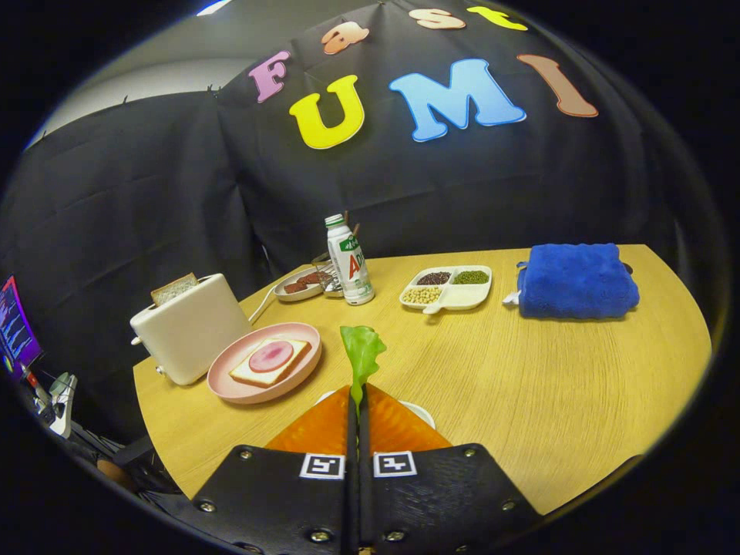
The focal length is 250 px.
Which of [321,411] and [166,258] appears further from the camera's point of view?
[166,258]

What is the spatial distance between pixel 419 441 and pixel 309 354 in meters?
0.276

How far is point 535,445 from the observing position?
0.122 m

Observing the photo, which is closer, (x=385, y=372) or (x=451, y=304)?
(x=385, y=372)

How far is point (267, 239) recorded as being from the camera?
3.560 ft

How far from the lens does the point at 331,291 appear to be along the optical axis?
1.906ft

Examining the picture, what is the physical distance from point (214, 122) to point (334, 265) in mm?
1236

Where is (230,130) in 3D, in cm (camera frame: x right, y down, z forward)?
(-67.8, -85.0, 89.8)

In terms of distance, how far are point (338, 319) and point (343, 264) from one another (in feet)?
0.398

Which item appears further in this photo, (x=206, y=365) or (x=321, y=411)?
(x=206, y=365)

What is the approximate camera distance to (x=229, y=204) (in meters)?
1.010

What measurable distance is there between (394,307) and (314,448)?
389 mm

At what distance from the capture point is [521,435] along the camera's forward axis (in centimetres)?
14.1

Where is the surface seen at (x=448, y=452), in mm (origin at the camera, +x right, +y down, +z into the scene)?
(27, 66, 61)

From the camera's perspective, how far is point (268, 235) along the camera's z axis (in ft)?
3.500

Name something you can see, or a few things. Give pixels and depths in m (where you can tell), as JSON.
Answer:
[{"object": "toaster", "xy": [191, 335], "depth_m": 0.363}, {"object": "greens", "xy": [362, 353]}, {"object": "wooden table", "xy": [553, 385], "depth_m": 0.177}, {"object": "pink plate", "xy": [230, 385], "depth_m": 0.308}, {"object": "bottle", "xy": [350, 266], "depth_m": 0.482}, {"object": "slice", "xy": [173, 289], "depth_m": 0.398}]

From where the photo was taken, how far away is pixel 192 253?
2.904ft

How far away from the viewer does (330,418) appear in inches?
3.86
